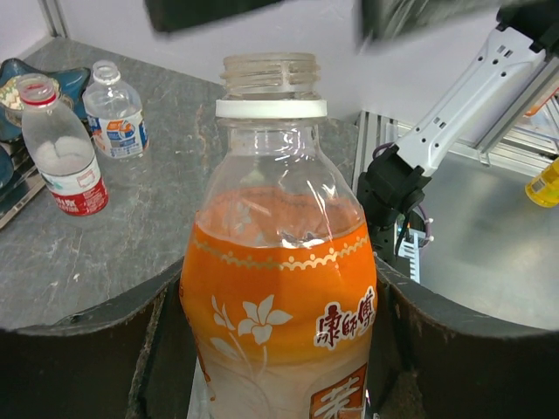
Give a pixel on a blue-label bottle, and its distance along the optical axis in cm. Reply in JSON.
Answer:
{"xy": [115, 109], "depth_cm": 43.9}

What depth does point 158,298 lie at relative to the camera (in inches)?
3.53

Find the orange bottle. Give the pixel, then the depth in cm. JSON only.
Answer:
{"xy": [279, 297], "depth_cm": 8.1}

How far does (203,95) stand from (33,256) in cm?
44.0

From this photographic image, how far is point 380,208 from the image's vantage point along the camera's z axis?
21.40 inches

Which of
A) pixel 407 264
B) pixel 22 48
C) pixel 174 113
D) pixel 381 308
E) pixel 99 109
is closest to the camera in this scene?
pixel 381 308

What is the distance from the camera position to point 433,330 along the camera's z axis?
70 mm

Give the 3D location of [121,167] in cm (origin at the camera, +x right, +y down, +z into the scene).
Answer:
(-24.8, -6.6, 51.8)

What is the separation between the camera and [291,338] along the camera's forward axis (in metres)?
0.083

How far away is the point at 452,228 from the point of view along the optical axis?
2.082ft

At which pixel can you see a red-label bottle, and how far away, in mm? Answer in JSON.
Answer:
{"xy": [63, 153], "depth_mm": 378}

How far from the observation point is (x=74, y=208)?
17.31 inches

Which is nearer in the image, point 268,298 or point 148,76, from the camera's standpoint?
point 268,298

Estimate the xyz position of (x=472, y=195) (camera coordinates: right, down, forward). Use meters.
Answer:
(0.389, -0.032, 0.701)

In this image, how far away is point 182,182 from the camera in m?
0.578

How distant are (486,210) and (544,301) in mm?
191

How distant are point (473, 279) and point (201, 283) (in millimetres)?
600

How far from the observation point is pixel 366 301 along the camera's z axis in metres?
0.091

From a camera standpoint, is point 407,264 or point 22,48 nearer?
point 407,264

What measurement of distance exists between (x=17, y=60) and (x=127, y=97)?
0.354m
